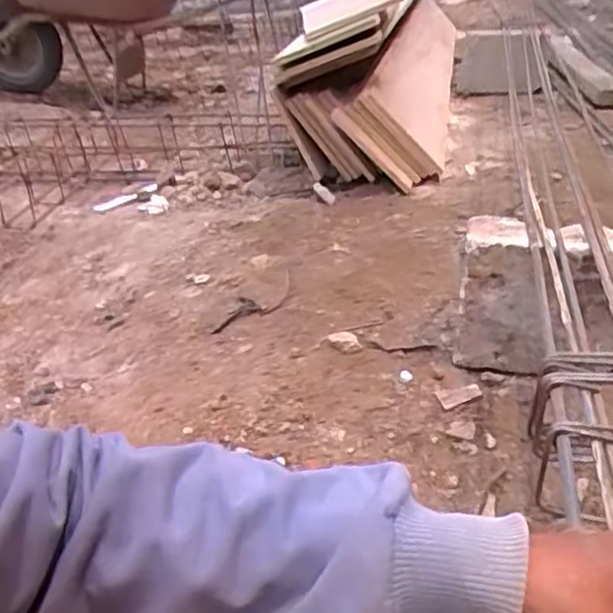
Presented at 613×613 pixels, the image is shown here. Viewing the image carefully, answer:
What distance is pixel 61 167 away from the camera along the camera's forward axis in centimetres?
254.0

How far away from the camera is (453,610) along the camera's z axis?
1.020 feet

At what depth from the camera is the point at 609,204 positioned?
1572 mm

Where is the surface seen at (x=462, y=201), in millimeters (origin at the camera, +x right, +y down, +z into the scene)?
(366, -245, 1583)

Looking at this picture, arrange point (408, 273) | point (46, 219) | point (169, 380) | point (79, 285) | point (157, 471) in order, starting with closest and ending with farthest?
point (157, 471), point (169, 380), point (408, 273), point (79, 285), point (46, 219)

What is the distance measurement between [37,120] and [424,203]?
1751 mm

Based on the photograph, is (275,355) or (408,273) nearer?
(275,355)

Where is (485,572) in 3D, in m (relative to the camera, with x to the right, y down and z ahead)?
(0.081, 0.121, 0.300)

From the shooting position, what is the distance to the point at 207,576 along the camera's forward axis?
12.69 inches

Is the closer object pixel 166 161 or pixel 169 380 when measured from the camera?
pixel 169 380

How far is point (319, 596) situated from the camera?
1.032 feet

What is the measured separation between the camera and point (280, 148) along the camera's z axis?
225.2cm

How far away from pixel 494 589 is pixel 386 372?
0.69 m

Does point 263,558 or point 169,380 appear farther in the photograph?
point 169,380

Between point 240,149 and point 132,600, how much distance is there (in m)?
2.16

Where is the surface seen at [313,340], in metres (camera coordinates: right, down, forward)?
(0.011, 0.055, 1.084)

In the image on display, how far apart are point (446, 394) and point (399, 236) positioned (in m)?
0.56

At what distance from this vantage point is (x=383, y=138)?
1612 millimetres

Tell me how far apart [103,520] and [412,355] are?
74.9cm

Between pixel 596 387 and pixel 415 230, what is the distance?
90.0cm

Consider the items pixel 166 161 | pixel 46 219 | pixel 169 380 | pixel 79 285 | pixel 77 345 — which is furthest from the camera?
pixel 166 161

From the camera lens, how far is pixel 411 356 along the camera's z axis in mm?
1030

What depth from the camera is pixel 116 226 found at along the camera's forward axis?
5.611ft
